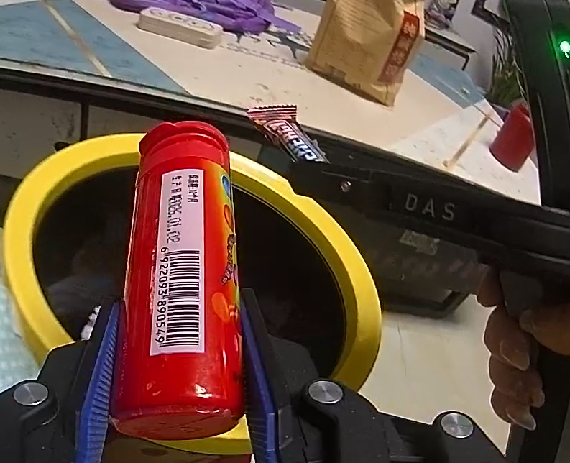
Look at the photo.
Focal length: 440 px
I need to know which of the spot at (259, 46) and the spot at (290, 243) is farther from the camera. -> the spot at (259, 46)
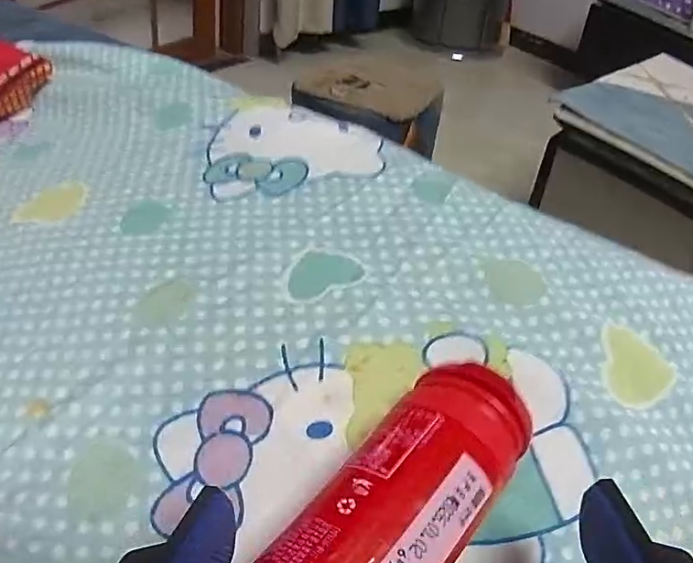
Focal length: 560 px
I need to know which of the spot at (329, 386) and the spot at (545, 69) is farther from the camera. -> the spot at (545, 69)
